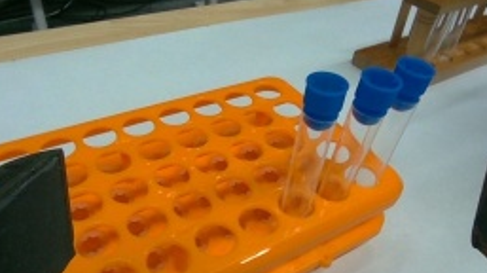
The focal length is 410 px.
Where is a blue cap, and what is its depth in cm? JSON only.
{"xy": [379, 82], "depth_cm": 16.5}
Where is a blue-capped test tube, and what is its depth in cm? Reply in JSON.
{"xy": [415, 71], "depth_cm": 17.2}
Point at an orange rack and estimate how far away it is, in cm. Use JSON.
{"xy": [190, 245], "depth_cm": 17.6}
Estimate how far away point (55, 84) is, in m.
0.348
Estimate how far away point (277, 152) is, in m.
0.227
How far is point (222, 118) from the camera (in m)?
0.248
